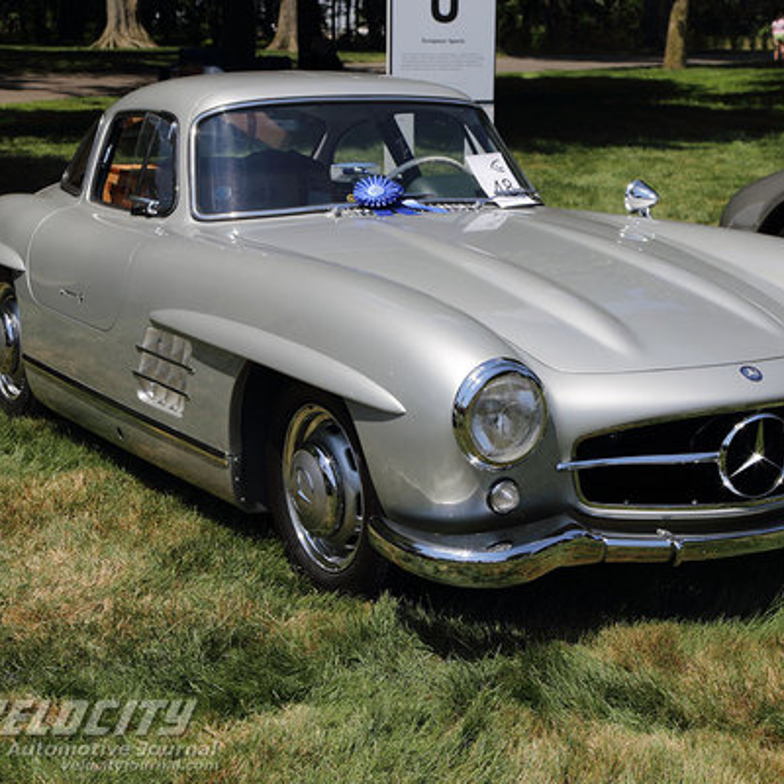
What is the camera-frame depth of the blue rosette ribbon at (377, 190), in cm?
484.4
